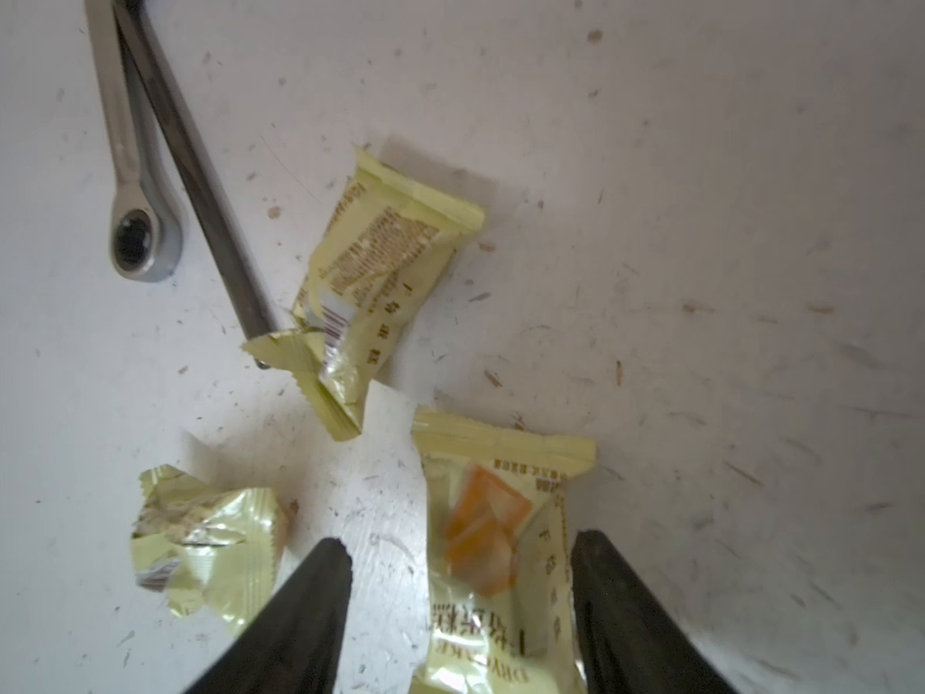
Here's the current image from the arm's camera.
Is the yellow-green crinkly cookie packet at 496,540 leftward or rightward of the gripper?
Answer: Right.
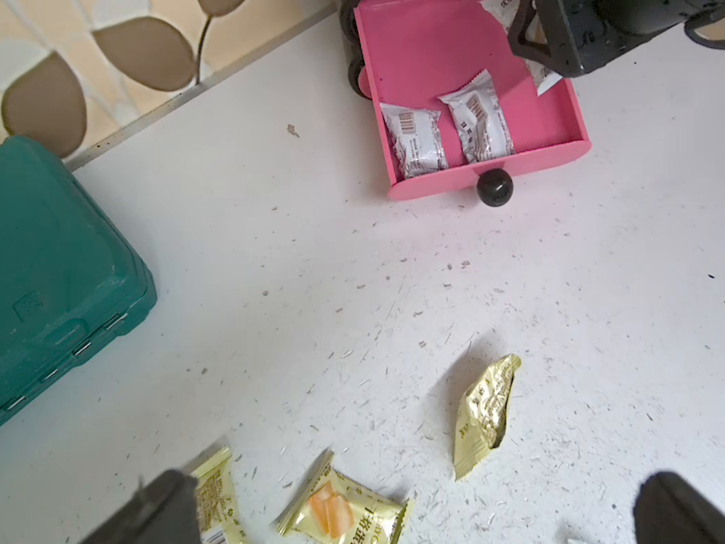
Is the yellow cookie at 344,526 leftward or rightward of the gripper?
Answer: Left.
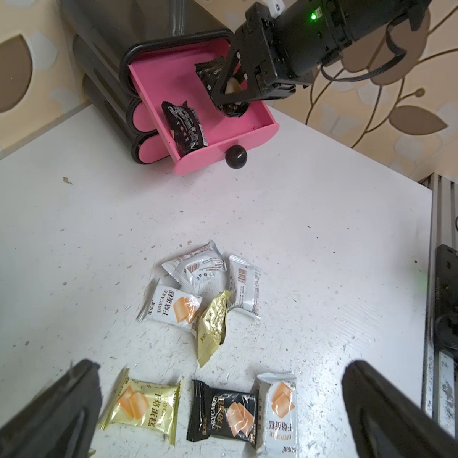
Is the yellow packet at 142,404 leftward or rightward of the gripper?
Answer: Left.
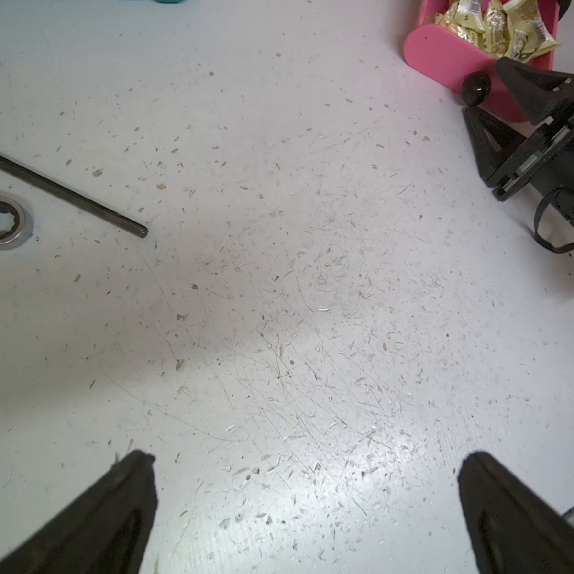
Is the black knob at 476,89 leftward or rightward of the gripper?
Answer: Right.
